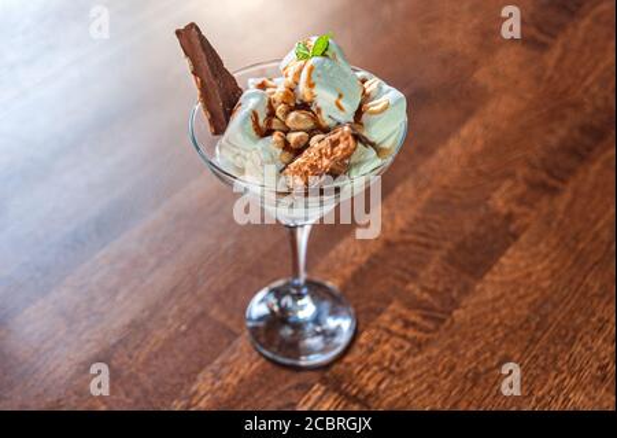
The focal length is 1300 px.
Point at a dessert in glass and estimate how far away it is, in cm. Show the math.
Location: (295, 169)
Edges: (287, 54), (311, 367)
Apparent span = √((311 - 287)² + (367 - 54)²) = 314 px
Actual span ≈ 15.7 cm
Distance = focal length × actual span / apparent span = 1300 × 15.7 / 314 = 65.0 cm
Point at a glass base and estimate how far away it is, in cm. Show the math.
Location: (300, 323)
Edges: (247, 319), (354, 327)
Apparent span = √((354 - 247)² + (327 - 319)²) = 107 px
Actual span ≈ 7.5 cm
Distance = focal length × actual span / apparent span = 1300 × 7.5 / 107 = 91.1 cm
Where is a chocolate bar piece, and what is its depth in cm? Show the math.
Location: (210, 78)
Edges: (188, 24), (226, 127)
Apparent span = √((226 - 188)² + (127 - 24)²) = 110 px
Actual span ≈ 5.3 cm
Distance = focal length × actual span / apparent span = 1300 × 5.3 / 110 = 62.6 cm
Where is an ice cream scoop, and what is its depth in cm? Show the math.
Location: (325, 84)
Edges: (292, 51), (353, 120)
Apparent span = √((353 - 292)² + (120 - 51)²) = 92 px
Actual span ≈ 4.5 cm
Distance = focal length × actual span / apparent span = 1300 × 4.5 / 92 = 63.6 cm
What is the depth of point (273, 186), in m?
0.665
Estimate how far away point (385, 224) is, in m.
0.941
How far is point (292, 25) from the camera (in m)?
0.625
